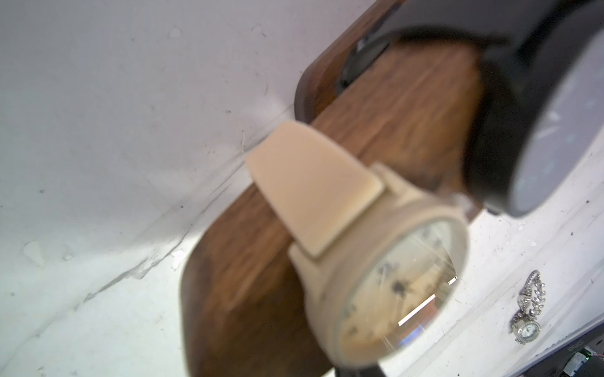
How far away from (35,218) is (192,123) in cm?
7.3

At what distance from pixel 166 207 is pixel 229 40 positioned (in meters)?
0.08

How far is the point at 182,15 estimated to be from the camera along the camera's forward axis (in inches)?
3.60

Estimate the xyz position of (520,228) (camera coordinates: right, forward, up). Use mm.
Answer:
(205, 214, -35)

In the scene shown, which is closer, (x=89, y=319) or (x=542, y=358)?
(x=89, y=319)

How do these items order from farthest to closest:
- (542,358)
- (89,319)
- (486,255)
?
(542,358)
(486,255)
(89,319)

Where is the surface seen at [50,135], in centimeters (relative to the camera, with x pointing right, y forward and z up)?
(-9.8, 8.9, 1.9)

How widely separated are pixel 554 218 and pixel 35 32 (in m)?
0.39

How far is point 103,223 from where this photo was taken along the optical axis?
0.10m

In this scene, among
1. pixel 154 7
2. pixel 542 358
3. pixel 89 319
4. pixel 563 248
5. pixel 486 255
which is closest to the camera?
pixel 154 7

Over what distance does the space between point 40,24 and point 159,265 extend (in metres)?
0.10

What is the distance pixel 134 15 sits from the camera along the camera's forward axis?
8.7cm

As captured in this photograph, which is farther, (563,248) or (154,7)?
(563,248)

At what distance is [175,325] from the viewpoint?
12.9 centimetres

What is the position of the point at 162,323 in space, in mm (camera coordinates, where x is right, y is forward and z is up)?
(-76, 126, -69)

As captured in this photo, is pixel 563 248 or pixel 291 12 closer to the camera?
pixel 291 12

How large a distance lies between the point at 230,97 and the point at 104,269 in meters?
0.10

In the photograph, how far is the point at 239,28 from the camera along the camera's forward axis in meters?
0.10

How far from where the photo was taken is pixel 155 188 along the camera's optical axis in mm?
106

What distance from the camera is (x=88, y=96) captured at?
0.294ft

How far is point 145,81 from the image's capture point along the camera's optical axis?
94 mm

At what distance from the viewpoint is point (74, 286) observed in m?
0.11

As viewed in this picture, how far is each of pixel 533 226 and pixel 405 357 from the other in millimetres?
169
